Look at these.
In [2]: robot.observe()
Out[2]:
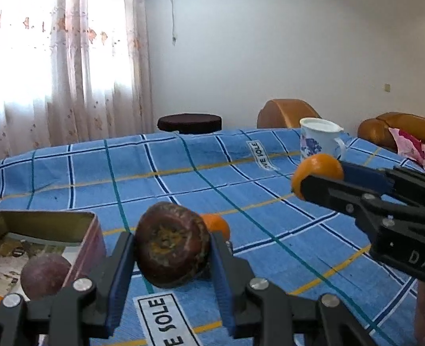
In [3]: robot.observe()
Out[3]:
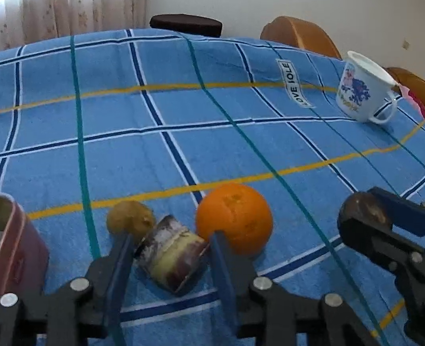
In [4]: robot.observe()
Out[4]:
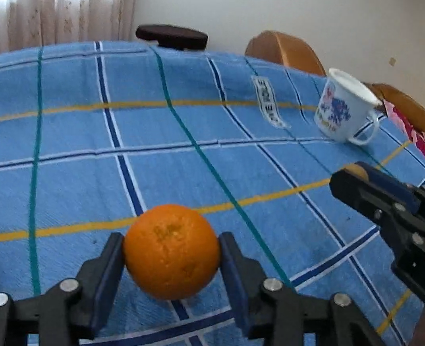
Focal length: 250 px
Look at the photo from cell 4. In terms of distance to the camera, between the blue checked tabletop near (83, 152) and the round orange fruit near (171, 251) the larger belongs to the blue checked tabletop.
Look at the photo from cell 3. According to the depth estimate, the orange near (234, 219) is 5.1 inches from the camera.
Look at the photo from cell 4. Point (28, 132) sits 7.6 inches from the camera.
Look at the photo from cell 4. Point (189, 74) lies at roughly 11.9 inches from the camera.
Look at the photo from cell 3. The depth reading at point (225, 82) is 12.4 inches.
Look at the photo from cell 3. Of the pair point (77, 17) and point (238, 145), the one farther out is point (77, 17).
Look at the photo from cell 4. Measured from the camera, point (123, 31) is 72.6 inches away.
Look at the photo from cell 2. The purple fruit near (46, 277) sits 5.6 inches from the camera.
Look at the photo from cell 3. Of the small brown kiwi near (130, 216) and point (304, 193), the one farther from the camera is point (304, 193).
